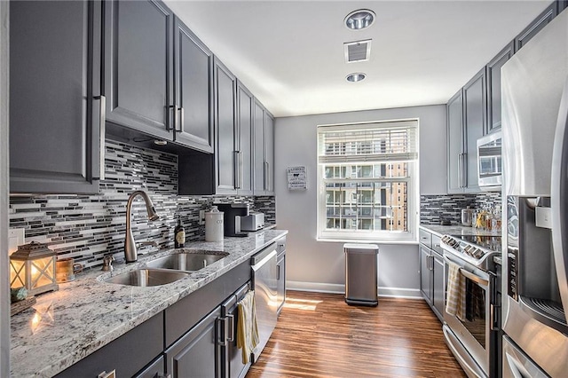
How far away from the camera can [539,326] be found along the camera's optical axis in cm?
105

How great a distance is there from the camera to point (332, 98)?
3.27 meters

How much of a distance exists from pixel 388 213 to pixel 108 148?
3.41 m

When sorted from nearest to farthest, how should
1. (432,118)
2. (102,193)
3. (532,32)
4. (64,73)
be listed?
(64,73) < (102,193) < (532,32) < (432,118)

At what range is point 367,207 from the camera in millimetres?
3912

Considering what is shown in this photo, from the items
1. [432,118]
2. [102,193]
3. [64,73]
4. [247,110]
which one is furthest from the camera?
[432,118]

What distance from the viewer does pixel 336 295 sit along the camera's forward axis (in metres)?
3.67

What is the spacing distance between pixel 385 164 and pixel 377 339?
2235mm

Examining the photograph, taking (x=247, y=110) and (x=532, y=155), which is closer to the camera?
(x=532, y=155)

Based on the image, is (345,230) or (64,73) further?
(345,230)

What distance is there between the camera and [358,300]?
3357 mm

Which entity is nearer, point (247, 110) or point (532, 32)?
point (532, 32)

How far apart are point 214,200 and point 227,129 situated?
889mm

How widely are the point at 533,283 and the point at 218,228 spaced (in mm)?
2039

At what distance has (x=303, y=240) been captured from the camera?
3932 millimetres

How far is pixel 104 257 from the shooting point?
1471 mm

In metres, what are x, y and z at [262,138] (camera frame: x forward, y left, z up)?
(3.43, 0.27, 0.63)

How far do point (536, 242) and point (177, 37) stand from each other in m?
2.11

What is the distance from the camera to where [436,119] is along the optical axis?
3547 mm

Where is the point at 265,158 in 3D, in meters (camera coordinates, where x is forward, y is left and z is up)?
(3.54, 0.24, 0.40)

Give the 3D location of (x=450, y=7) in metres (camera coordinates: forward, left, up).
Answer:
(1.64, -1.00, 1.09)

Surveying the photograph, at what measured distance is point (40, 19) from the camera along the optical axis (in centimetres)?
86

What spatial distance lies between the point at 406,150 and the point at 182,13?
10.2 feet
